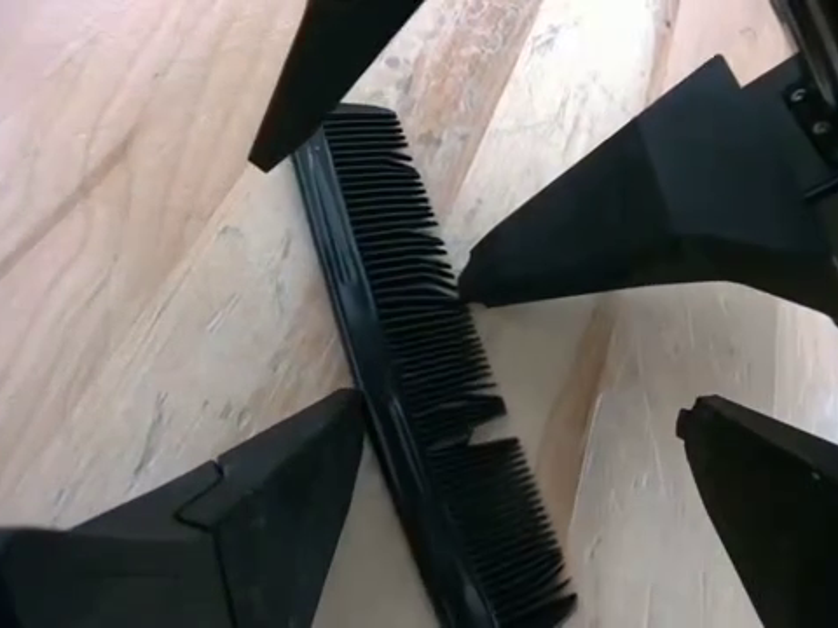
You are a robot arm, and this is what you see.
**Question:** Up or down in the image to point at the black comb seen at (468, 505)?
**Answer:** Down.

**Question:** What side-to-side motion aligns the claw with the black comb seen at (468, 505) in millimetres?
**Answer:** 10 millimetres to the left.

